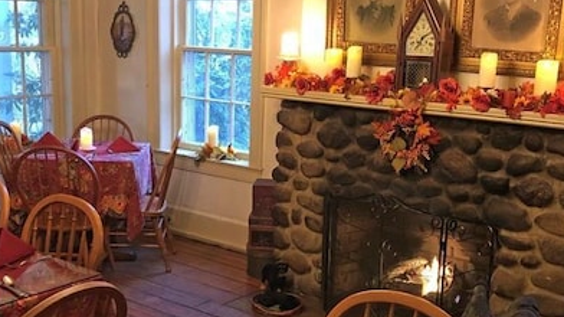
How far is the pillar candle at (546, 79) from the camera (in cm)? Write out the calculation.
Edge pixels: (546, 58), (542, 95)
Real size ≈ 16.0 cm
Size in pixels = √((546 - 542)² + (95 - 58)²) = 37 px
Focal length ≈ 740 px
Distance from the camera = focal length · real size / size in pixels = 740 · 16.0 / 37 = 320.0 cm
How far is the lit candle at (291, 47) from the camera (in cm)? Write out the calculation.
Edge pixels: (289, 30), (289, 61)
Real size ≈ 16.9 cm
Size in pixels = 61 - 30 = 31 px
Distance from the camera = focal length · real size / size in pixels = 740 · 16.9 / 31 = 403.4 cm
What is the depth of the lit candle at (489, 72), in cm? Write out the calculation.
Edge pixels: (490, 51), (486, 89)
Real size ≈ 16.9 cm
Size in pixels = √((490 - 486)² + (89 - 51)²) = 38 px
Distance from the camera = focal length · real size / size in pixels = 740 · 16.9 / 38 = 329.1 cm
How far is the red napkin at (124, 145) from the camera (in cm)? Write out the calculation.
Edge pixels: (106, 149), (138, 148)
Real size ≈ 19.9 cm
Size in pixels = √((138 - 106)² + (149 - 148)²) = 32 px
Distance from the camera = focal length · real size / size in pixels = 740 · 19.9 / 32 = 460.2 cm
